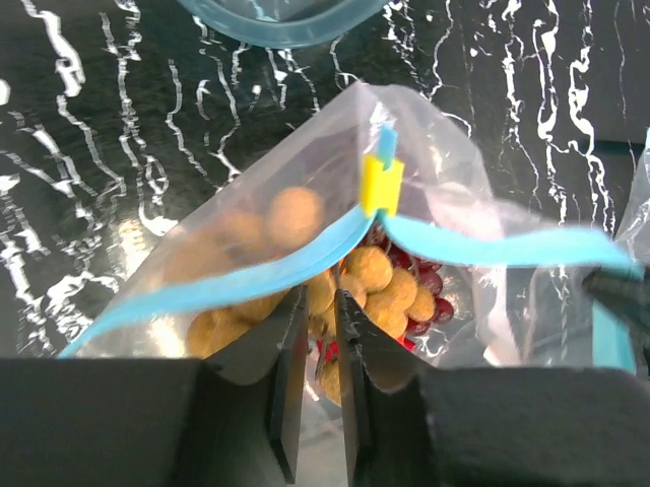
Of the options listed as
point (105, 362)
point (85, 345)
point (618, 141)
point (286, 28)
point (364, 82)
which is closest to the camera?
point (105, 362)

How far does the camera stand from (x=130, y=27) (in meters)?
0.265

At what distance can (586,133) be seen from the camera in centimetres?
38.1

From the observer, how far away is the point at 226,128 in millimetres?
291

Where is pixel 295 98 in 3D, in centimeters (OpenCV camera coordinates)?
(-2.4, -11.3, 30.2)

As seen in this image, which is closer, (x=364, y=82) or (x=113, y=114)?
(x=113, y=114)

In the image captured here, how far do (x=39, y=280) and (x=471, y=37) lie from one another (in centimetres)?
38.6

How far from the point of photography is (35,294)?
0.272 meters

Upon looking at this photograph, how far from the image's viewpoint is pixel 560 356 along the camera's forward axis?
40.9 cm

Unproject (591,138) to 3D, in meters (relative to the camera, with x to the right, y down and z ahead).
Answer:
(0.259, -0.106, 0.383)

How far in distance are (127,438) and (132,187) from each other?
0.932 feet

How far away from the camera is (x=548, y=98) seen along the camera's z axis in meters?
0.363

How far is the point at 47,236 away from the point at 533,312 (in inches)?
16.71

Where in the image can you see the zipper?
(234, 276)

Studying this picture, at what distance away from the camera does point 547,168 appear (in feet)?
1.227

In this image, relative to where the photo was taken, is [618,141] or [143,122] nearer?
[143,122]

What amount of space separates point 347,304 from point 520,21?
349mm

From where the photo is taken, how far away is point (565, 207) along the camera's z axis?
386 mm
